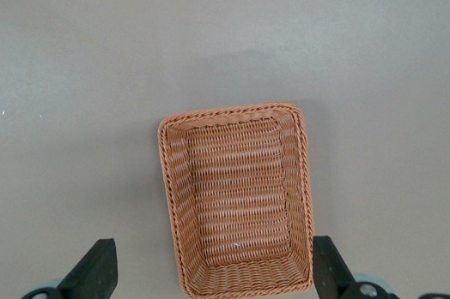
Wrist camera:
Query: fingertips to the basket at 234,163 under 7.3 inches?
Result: no
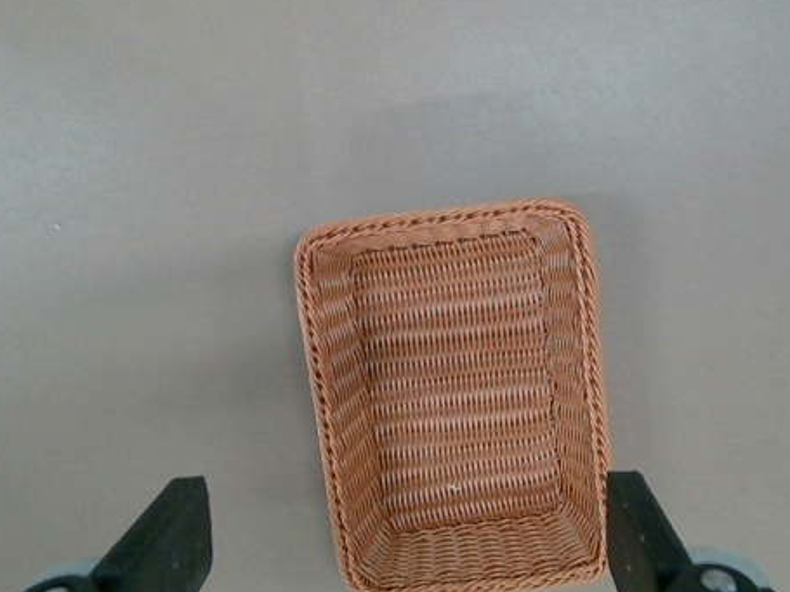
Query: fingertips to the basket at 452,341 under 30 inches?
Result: yes
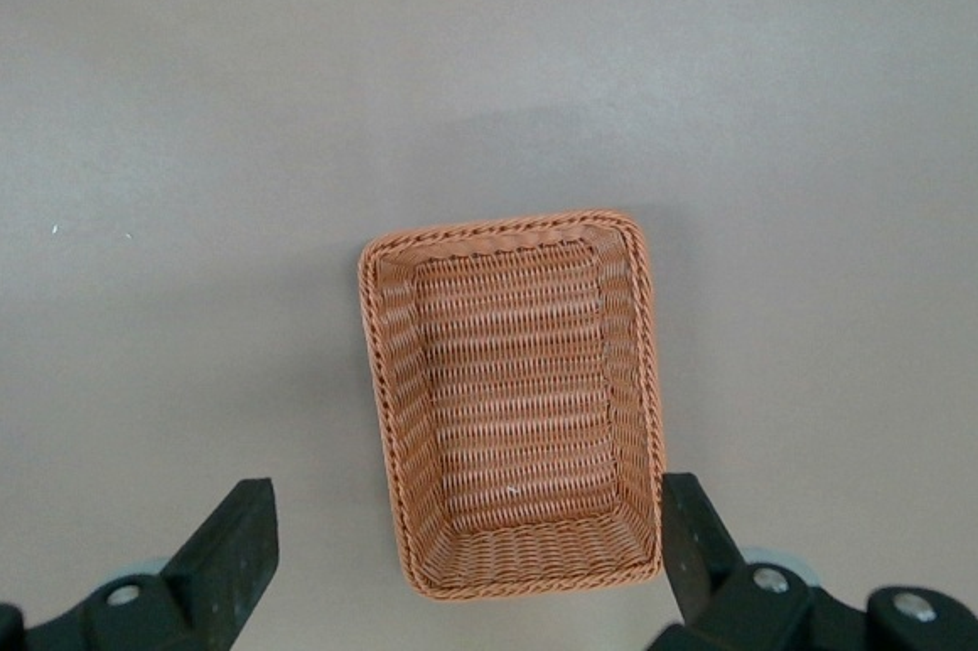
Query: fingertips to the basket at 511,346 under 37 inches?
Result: yes
